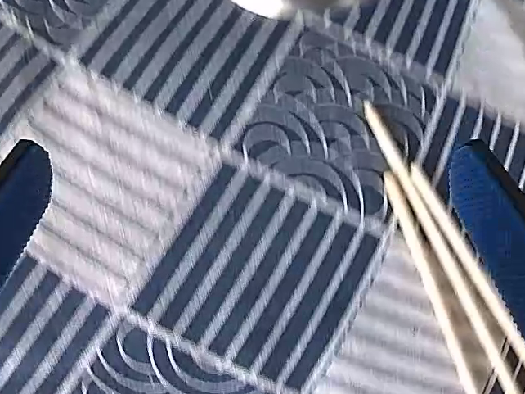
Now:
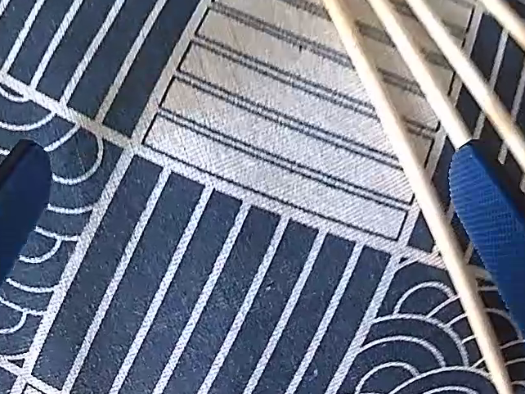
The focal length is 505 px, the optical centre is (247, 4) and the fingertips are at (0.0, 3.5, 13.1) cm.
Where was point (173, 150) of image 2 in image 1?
out of view
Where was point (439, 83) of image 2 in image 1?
[513, 377]
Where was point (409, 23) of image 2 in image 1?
[498, 338]
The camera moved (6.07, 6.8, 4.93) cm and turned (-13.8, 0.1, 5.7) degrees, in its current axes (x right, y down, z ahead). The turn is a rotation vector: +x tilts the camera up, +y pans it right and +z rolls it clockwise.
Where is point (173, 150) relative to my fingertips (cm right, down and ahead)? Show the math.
Same point in image 1: out of view, so can't triangulate
Depth by eye ≈ 12.3 cm
Right of the camera ≈ -1.9 cm
Down from the camera ≈ 3.7 cm
From the fingertips = (right, down, depth) − fingertips = (-1.9, 3.7, 12.3) − (0.0, 3.5, 13.1) = (-1.9, 0.2, -0.8) cm
Between the fingers? yes
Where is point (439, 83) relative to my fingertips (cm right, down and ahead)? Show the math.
Same point in image 1: (513, 377)
Lens distortion: too large to triangulate
Depth by eye ≈ 12.9 cm
Right of the camera ≈ 5.2 cm
Down from the camera ≈ 2.1 cm
From the fingertips = (right, down, depth) − fingertips = (5.2, 2.1, 12.9) − (0.0, 3.5, 13.1) = (5.2, -1.4, -0.2) cm
Between the fingers? no
